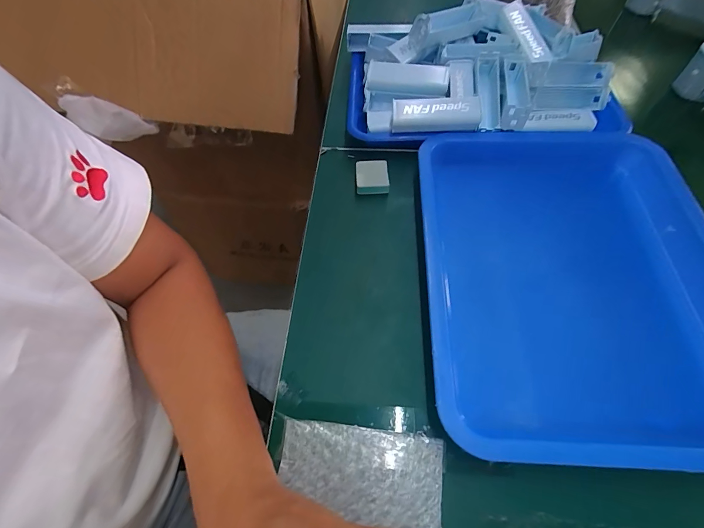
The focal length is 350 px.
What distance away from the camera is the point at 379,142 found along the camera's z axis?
17.00 inches

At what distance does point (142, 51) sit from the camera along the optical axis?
0.49 metres

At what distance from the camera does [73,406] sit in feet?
0.84

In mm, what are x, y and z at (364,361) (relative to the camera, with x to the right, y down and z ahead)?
(11, 88, 311)

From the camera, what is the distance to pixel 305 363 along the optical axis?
12.21 inches

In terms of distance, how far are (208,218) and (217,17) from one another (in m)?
0.53

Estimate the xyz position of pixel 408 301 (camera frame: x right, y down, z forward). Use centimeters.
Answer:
(5.6, 3.7, 34.4)

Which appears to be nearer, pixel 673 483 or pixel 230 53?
pixel 673 483

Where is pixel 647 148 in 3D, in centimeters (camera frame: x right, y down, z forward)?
(32.6, -12.8, 38.3)

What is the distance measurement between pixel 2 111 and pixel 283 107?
14.20 inches

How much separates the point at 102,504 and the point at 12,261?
0.20 meters

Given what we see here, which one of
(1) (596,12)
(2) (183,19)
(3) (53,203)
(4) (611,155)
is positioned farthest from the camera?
(1) (596,12)

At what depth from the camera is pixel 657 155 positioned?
1.251 ft

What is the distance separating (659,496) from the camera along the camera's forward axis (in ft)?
0.82

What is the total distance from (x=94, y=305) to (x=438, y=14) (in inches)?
19.49

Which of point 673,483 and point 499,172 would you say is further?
point 499,172

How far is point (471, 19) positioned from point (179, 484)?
2.173 ft

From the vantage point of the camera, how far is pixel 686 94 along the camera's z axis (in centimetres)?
48.7

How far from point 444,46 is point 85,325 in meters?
0.50

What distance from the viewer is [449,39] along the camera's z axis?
1.522 ft

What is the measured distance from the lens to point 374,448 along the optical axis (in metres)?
0.27

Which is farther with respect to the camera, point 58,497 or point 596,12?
point 596,12

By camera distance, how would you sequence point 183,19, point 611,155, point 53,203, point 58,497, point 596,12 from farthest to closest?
point 596,12 → point 183,19 → point 611,155 → point 58,497 → point 53,203
